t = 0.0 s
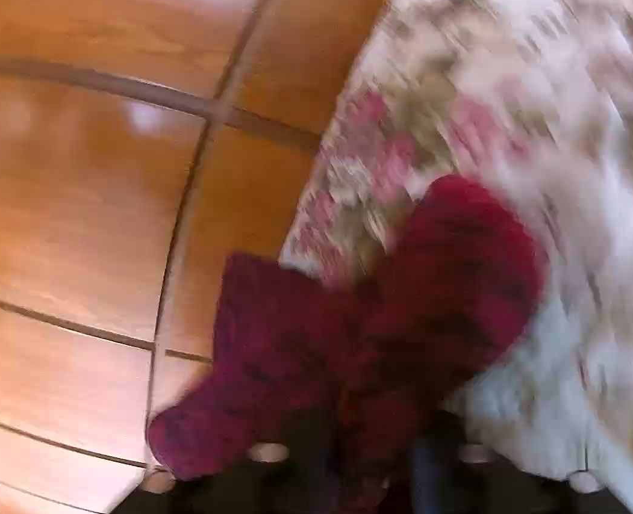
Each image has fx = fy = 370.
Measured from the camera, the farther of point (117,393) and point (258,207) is point (117,393).
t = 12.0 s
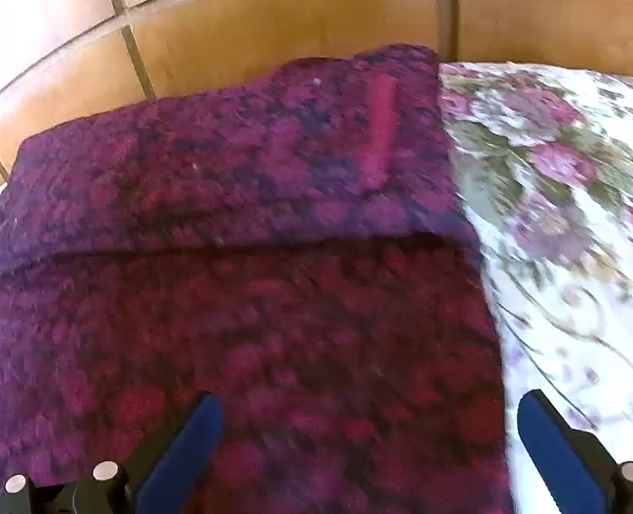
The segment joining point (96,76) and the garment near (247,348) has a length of 47.6 centimeters.
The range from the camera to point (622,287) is 14.6 centimeters.
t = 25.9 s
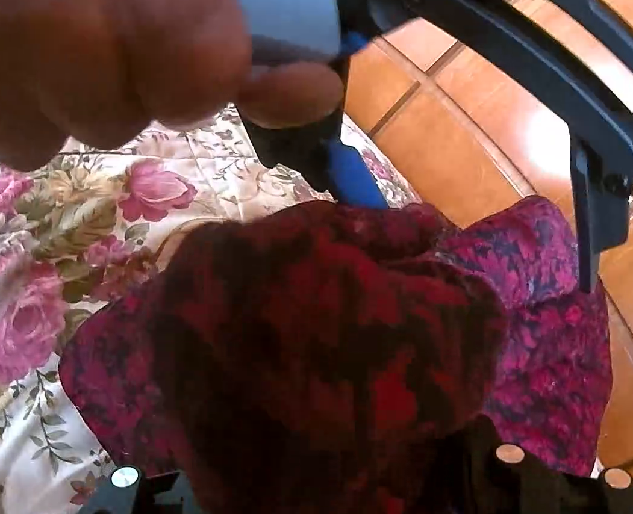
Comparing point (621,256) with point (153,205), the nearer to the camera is point (153,205).
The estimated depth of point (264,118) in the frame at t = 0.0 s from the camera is 46.0 centimeters.
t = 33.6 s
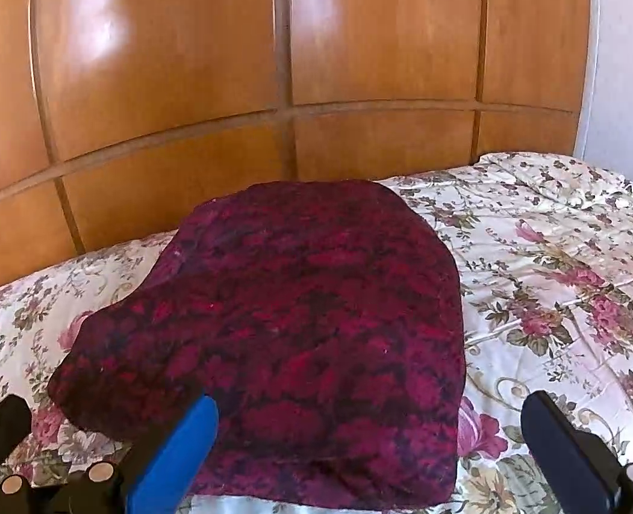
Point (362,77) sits 55.9 centimeters from the camera.
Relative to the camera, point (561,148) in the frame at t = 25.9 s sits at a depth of 45.1 centimeters.
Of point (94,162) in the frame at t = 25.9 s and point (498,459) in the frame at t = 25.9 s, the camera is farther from point (94,162) in the frame at t = 25.9 s.
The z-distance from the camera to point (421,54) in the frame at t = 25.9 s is 57.4 centimeters.
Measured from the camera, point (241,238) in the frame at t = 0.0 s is 53.4 centimeters away.
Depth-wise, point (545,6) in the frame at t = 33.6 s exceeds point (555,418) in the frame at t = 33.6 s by 47.5 centimeters.
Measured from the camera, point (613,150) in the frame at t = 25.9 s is 6.7 centimeters away.
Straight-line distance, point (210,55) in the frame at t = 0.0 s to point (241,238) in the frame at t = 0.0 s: 26.2 centimeters.
